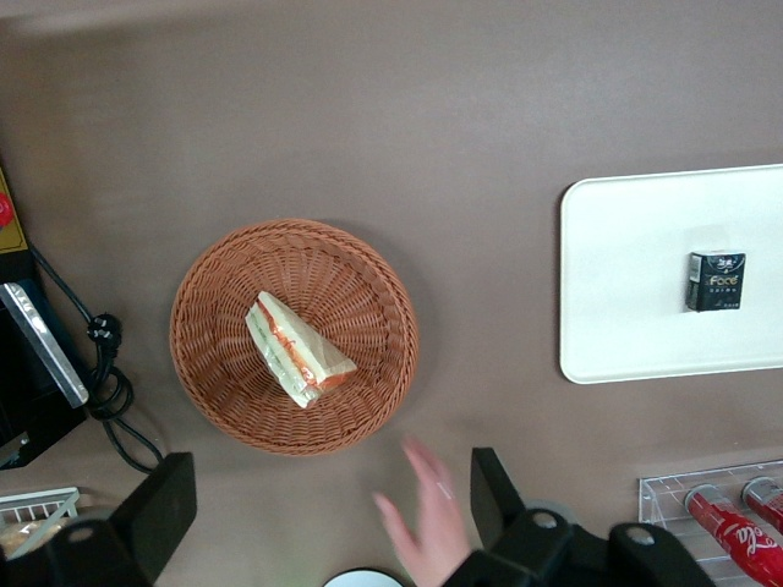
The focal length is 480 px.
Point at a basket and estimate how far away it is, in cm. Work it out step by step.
Pixel: (222, 366)
Edge pixels: (175, 367), (413, 308)
Size in pixels = sqrt((413 - 175)^2 + (367 - 308)^2) = 245 px
Physical size: about 29.4 cm
Depth = focal length * physical size / size in pixels = 480 * 29.4 / 245 = 57.6 cm
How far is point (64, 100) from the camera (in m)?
0.544
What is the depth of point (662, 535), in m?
0.099
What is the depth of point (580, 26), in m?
0.535
